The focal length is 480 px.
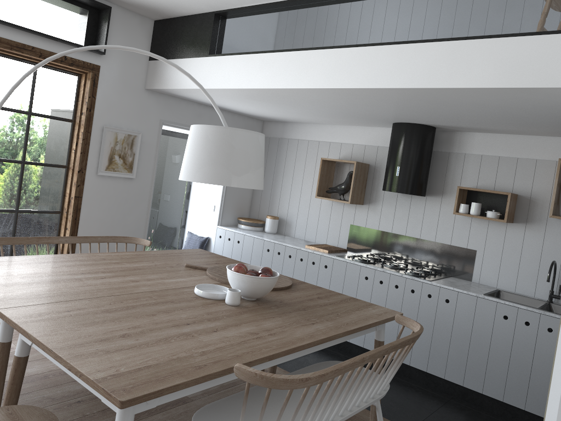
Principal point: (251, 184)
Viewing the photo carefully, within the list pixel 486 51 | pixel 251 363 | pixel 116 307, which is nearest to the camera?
pixel 251 363

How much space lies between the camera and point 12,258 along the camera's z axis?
9.70 feet

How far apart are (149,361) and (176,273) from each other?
1413mm

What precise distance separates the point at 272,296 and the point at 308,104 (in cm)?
207

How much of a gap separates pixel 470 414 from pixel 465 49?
277 cm

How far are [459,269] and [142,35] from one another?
3845mm

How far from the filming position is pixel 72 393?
2.93 metres

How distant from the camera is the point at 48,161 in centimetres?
442

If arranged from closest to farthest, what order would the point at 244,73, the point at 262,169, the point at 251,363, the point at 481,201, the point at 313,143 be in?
the point at 251,363 → the point at 262,169 → the point at 244,73 → the point at 481,201 → the point at 313,143

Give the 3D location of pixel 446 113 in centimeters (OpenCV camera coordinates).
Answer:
(152, -56, 380)

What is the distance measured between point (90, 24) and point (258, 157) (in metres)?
2.92

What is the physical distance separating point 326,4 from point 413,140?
1.66 meters

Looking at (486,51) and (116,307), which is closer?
(116,307)

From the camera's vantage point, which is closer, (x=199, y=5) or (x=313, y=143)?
(x=199, y=5)

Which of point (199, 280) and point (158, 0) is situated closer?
point (199, 280)

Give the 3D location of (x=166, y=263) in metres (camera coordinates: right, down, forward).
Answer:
(-0.60, 0.56, 3.42)

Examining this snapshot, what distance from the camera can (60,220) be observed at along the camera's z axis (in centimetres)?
457

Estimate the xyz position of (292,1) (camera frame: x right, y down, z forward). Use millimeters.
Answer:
(307, -1418, 3749)

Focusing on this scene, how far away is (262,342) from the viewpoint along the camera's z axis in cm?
212

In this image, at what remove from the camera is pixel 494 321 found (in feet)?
12.7

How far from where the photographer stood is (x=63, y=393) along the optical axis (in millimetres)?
2912

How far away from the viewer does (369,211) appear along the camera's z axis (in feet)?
17.3

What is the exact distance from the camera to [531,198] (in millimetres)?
4268
